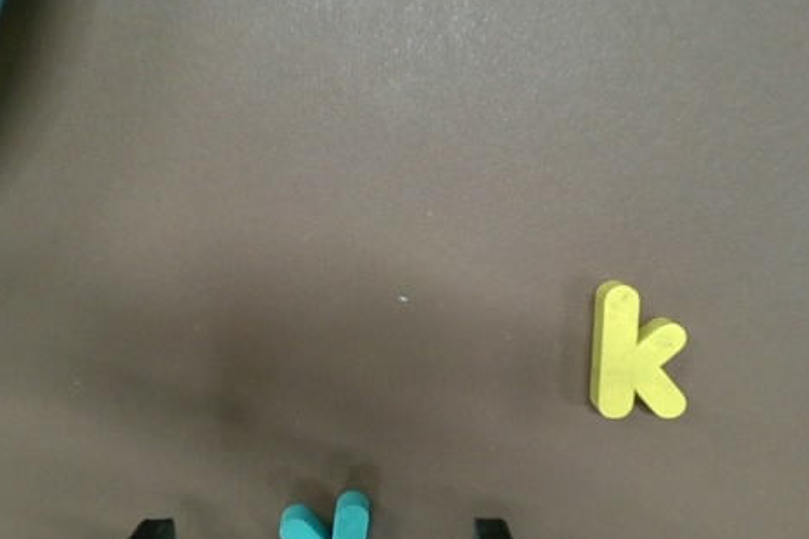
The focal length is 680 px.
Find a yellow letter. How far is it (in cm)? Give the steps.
Position in the image: (628, 353)
Opposite edges: (594, 349), (681, 349)
Size in the image = 681 - 594 = 87 px
Physical size ≈ 2.1 cm
Depth = focal length × physical size / size in the image = 680 × 2.1 / 87 = 16.4 cm
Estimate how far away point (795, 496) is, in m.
0.177
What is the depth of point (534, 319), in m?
0.169
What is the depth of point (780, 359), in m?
0.170
